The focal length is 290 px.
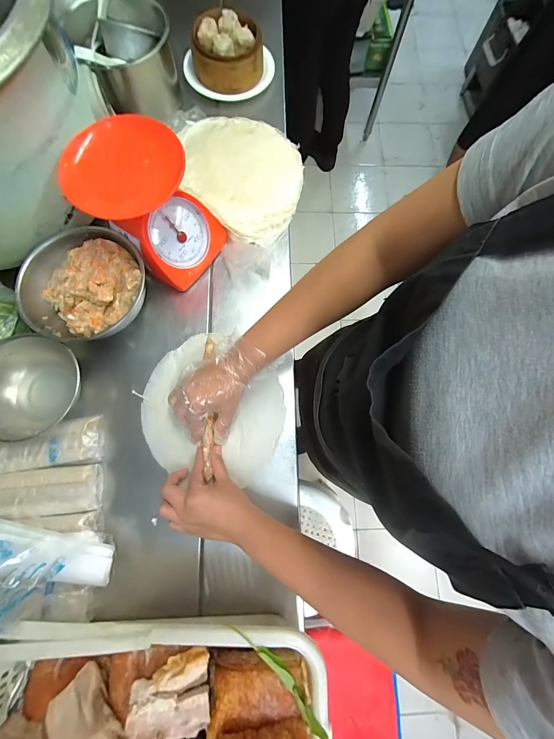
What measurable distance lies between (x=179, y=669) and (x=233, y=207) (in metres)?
0.629

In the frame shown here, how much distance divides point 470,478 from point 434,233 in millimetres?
212

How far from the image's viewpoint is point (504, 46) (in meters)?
1.438

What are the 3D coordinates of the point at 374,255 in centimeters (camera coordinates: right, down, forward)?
(10.0, -11.6, 30.0)

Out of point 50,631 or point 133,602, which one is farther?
point 133,602

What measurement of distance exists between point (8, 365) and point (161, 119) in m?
0.569

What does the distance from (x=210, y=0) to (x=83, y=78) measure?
2.122 feet

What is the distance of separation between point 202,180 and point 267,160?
13.6cm

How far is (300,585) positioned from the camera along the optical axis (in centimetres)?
33.6

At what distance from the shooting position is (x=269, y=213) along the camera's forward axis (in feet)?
1.784

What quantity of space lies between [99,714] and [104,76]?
35.52 inches

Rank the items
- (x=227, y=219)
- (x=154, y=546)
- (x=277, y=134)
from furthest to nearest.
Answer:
(x=277, y=134) → (x=227, y=219) → (x=154, y=546)

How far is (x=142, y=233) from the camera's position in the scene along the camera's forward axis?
0.453 m

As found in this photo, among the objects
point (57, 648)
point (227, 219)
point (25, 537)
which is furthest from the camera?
point (227, 219)

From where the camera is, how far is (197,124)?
0.596 meters

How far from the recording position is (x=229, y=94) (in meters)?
0.627

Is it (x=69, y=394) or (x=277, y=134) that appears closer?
(x=69, y=394)

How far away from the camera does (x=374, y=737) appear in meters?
0.767

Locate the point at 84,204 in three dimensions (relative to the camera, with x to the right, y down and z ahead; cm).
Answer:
(-25.4, -21.8, 39.0)

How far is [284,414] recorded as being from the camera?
1.604 ft

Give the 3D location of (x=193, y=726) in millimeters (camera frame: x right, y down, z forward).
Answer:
(-81, 346, 286)

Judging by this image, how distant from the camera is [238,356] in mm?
391

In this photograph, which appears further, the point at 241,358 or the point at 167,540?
the point at 167,540
